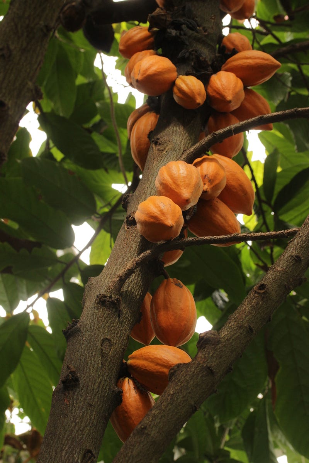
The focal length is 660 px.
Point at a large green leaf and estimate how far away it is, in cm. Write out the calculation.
Pixel: (33, 388)
Edges: (25, 345), (42, 433)
Apparent span = √((42 − 25)² + (433 − 345)²) = 90 px
True span ≈ 26.1 cm
Distance from the camera = focal length × true span ÷ apparent span = 660 × 26.1 ÷ 90 = 191.4 cm
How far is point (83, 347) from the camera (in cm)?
123.8
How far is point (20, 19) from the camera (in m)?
1.787
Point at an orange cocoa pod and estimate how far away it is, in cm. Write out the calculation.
Pixel: (173, 313)
Edges: (170, 278), (175, 347)
Apparent span = √((175 − 170)² + (347 − 278)²) = 69 px
True span ≈ 14.2 cm
Distance from the camera = focal length × true span ÷ apparent span = 660 × 14.2 ÷ 69 = 135.8 cm
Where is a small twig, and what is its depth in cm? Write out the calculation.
Pixel: (193, 241)
Edges: (111, 282), (296, 227)
Apparent span = √((296 − 111)² + (282 − 227)²) = 193 px
True span ≈ 36.8 cm
Distance from the camera = focal length × true span ÷ apparent span = 660 × 36.8 ÷ 193 = 125.8 cm
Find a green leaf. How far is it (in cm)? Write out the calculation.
Pixel: (241, 383)
Edges: (219, 420), (263, 333)
Apparent span = √((263 − 219)² + (420 − 333)²) = 97 px
True span ≈ 28.2 cm
Distance from the camera = focal length × true span ÷ apparent span = 660 × 28.2 ÷ 97 = 191.9 cm
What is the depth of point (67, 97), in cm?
238.8
